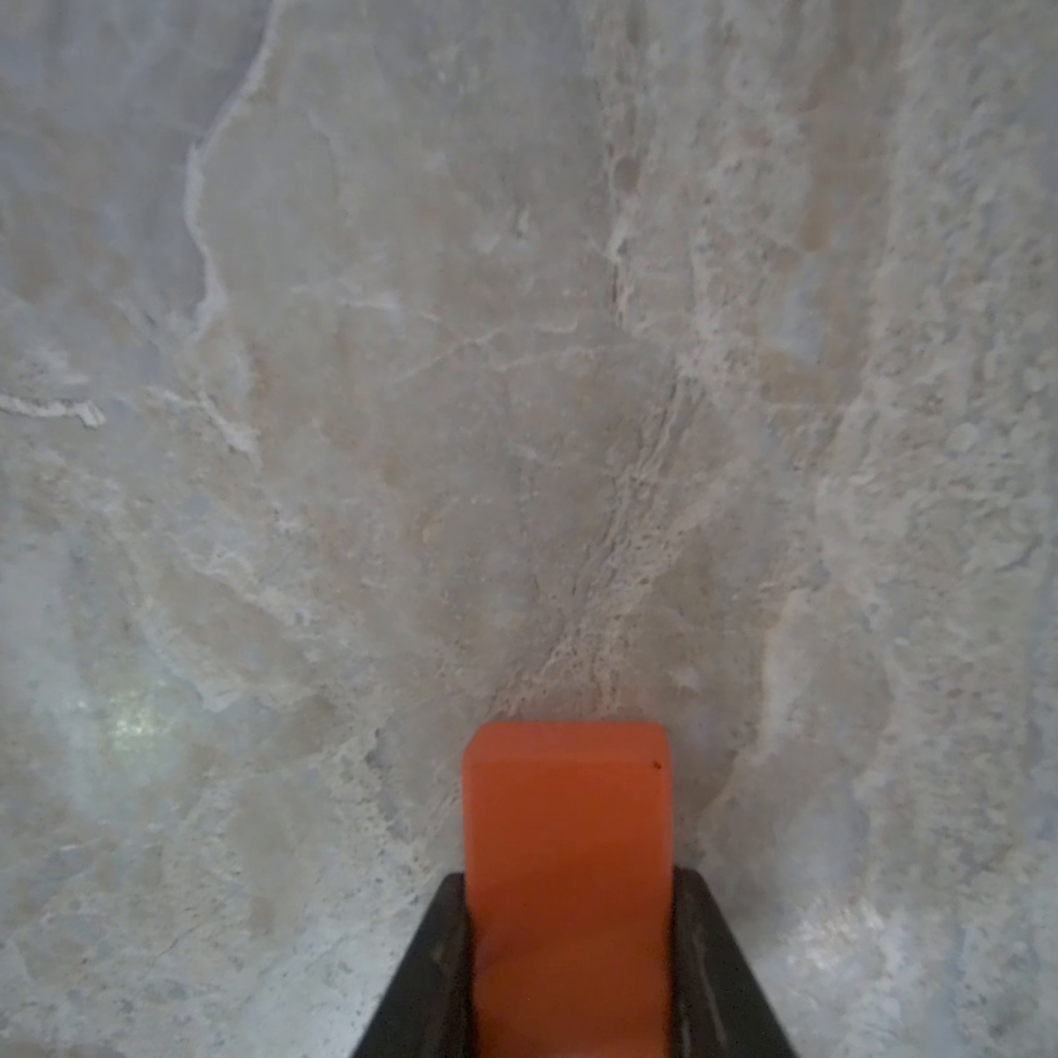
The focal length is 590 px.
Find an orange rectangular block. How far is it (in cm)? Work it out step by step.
Pixel: (566, 787)
Edge pixels: (465, 890), (672, 890)
Size in pixels = 672 − 465 = 207 px
Actual size ≈ 2.9 cm
Distance from the camera = focal length × actual size / size in pixels = 590 × 2.9 / 207 = 8.3 cm
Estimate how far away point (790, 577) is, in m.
0.09
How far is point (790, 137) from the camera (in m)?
0.09
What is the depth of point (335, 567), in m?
0.10
